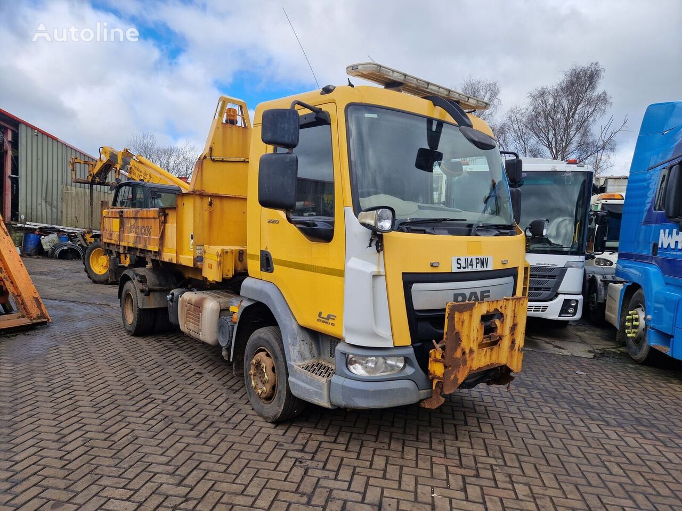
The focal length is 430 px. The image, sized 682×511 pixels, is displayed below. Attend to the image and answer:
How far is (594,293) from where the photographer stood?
8586mm

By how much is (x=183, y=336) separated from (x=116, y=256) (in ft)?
8.28

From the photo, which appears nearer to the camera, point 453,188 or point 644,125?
point 453,188

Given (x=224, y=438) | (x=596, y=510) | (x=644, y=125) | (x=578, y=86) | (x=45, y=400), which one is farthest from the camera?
(x=578, y=86)

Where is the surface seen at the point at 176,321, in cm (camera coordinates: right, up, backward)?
(-223, -90, -577)

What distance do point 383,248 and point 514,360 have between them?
1.58 m

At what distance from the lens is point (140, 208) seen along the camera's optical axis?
669cm

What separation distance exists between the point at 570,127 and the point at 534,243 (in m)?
23.0

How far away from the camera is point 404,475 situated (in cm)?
311

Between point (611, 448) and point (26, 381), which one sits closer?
point (611, 448)

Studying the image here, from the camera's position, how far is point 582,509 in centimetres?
280

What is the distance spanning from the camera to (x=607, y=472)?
326 centimetres

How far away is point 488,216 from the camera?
11.8ft

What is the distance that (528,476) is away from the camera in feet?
10.4

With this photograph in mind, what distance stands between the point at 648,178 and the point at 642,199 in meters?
0.31

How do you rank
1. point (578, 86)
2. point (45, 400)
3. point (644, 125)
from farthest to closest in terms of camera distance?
1. point (578, 86)
2. point (644, 125)
3. point (45, 400)

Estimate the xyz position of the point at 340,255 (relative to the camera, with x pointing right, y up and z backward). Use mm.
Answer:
(-2, -2, -3043)

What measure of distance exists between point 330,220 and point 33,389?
3831 millimetres

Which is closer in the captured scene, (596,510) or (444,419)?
(596,510)

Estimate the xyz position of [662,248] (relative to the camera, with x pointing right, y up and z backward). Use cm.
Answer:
(413, 9, -548)

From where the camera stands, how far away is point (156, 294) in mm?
6359

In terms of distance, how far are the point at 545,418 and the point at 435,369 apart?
1.93m

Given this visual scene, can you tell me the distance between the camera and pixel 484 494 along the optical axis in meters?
2.92
